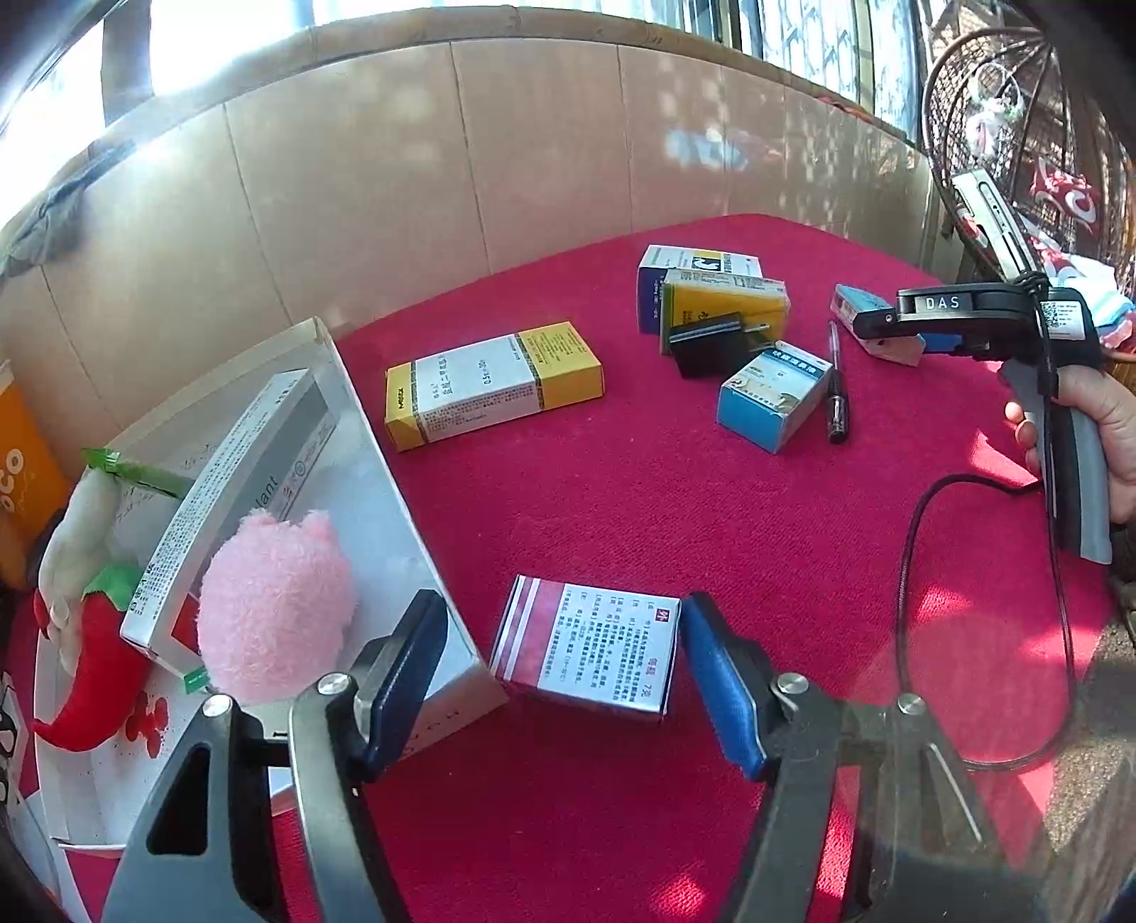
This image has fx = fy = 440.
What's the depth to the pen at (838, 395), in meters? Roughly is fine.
0.21 m.
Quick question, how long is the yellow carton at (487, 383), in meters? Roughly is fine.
0.11 m.
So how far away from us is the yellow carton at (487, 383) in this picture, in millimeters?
219 mm.
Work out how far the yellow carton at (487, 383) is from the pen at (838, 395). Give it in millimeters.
195 mm.
